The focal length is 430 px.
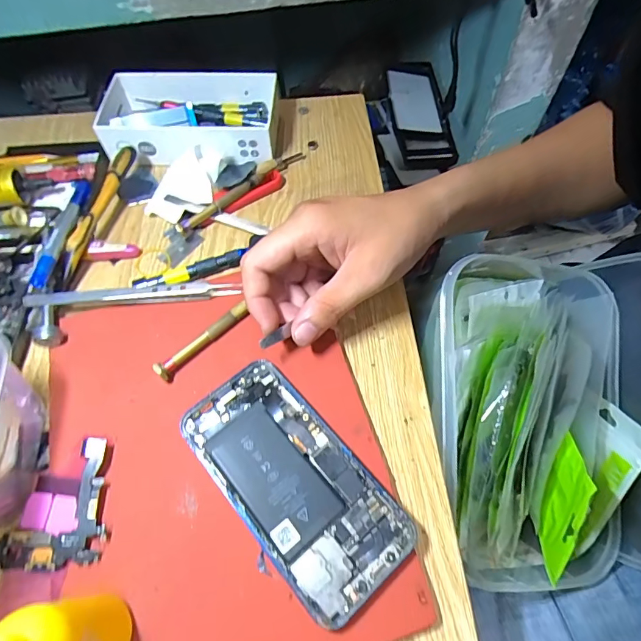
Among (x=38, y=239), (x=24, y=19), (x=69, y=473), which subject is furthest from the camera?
(x=24, y=19)

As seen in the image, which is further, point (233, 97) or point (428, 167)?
point (428, 167)

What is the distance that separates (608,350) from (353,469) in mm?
210

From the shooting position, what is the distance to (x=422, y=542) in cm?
24.4

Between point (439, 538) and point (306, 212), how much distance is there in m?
0.206

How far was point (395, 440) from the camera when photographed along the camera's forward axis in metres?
0.273

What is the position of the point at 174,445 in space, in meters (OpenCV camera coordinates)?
(-0.092, 0.079, 0.270)

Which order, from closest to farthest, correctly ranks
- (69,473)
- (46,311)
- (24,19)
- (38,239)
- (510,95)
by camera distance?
(69,473) < (46,311) < (38,239) < (24,19) < (510,95)

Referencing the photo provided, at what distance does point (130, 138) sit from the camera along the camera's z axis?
38.4cm

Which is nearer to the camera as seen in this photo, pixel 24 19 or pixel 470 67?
pixel 24 19

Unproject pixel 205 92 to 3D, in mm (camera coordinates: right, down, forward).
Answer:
(-113, -224, 420)

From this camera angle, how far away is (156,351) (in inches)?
11.91

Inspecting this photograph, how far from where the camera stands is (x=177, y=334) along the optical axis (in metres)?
0.309

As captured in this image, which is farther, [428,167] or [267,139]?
[428,167]

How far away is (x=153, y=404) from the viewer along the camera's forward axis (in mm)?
282

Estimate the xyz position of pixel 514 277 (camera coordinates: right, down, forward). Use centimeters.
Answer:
(15.3, -3.4, 33.6)

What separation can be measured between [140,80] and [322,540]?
432mm

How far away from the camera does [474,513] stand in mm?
311

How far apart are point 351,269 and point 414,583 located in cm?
17.8

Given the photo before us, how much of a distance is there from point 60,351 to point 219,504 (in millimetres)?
159

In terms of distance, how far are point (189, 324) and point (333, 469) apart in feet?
0.482

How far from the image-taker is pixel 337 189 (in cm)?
38.5

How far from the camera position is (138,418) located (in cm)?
27.6
